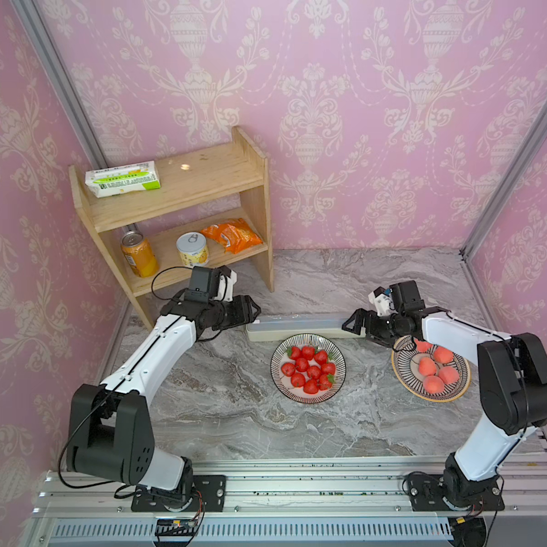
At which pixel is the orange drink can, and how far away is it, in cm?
(138, 252), 79.8 cm
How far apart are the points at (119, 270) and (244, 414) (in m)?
0.466
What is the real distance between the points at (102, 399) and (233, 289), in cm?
38.8
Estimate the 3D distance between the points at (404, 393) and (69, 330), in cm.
88.2
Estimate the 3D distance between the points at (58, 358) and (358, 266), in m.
0.918
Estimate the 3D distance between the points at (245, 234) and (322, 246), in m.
0.423
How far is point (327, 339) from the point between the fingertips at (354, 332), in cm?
8.0
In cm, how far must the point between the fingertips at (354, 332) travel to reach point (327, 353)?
9.7
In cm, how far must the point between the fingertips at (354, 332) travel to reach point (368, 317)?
10.0
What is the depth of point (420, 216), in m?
1.148
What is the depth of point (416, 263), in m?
1.202
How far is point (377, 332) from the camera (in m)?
0.856
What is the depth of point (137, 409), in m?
0.427
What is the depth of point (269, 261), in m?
0.995
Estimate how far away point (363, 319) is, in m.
0.866
